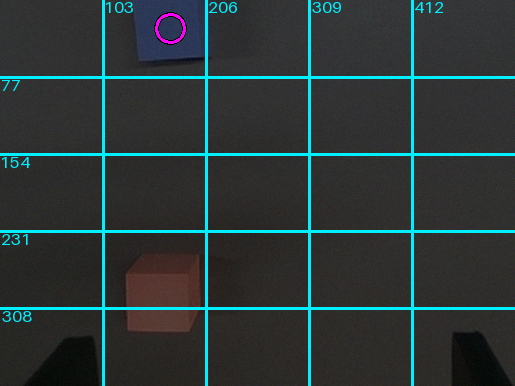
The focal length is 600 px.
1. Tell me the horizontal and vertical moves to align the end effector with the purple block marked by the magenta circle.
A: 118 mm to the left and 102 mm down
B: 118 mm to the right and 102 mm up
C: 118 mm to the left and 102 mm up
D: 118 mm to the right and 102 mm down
C
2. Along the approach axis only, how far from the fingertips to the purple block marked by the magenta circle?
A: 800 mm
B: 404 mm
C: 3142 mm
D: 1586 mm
B
